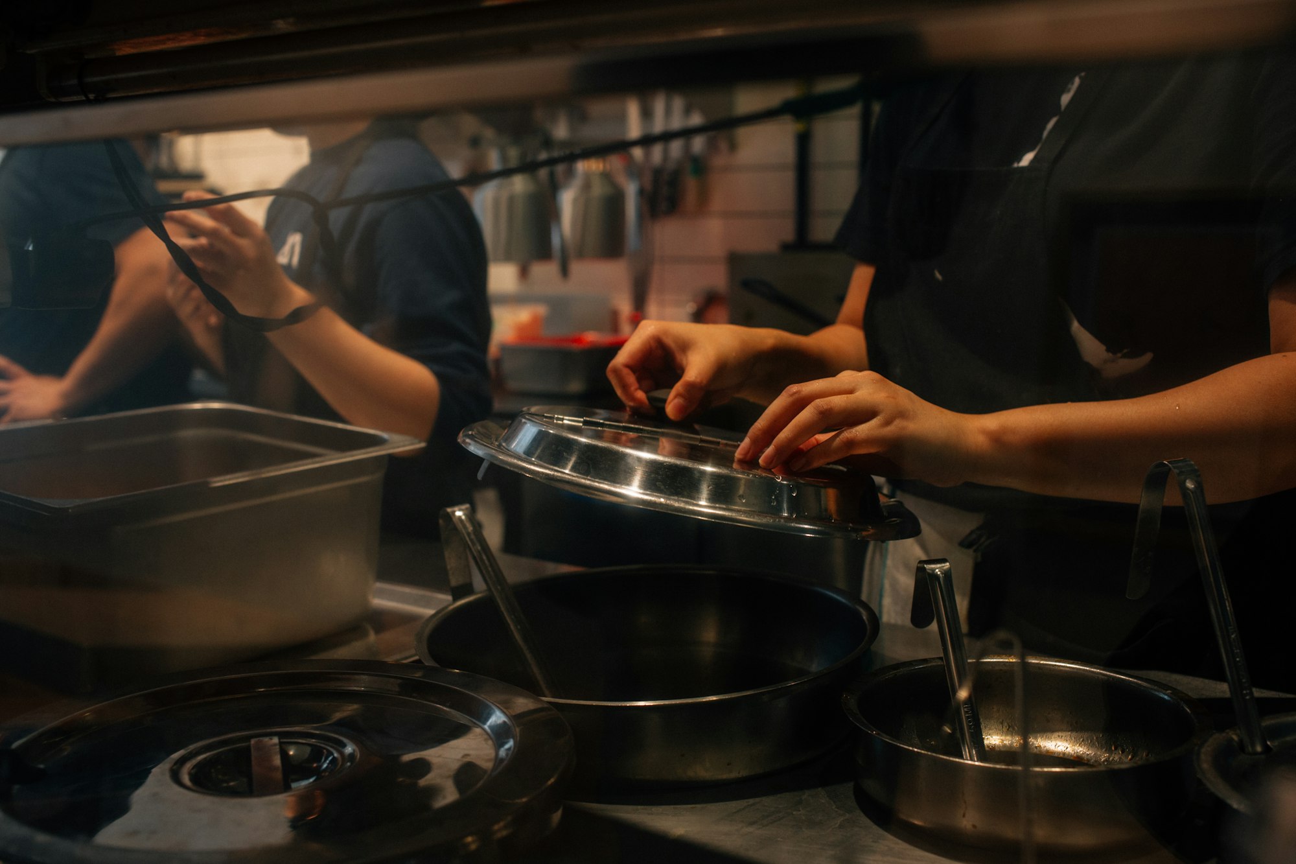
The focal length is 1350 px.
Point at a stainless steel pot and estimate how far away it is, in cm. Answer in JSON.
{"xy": [674, 668], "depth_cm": 88.8}
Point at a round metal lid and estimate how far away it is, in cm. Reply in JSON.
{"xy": [684, 472], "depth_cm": 74.3}
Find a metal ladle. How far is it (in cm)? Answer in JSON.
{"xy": [951, 646], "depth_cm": 70.5}
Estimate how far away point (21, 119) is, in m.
0.864
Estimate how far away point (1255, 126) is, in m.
0.747
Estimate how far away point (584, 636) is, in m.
0.897
